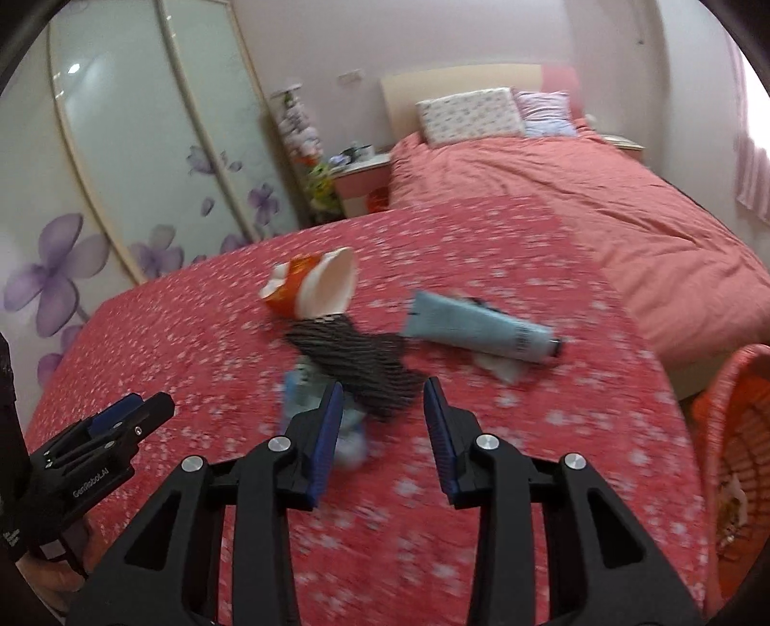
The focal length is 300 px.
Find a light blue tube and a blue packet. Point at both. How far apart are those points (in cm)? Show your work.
Light blue tube: at (481, 328), depth ≈ 19.1 cm
Blue packet: at (299, 391), depth ≈ 17.8 cm
Difference in the image plane ≈ 12.5 cm
Depth difference = 19.1 - 17.8 = 1.3 cm
Distance = √(difference in the image plane² + depth difference²) = √(12.5² + 1.3²) = 12.6 cm
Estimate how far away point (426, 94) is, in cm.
157.6
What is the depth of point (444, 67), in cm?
148.5
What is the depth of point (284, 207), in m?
2.000
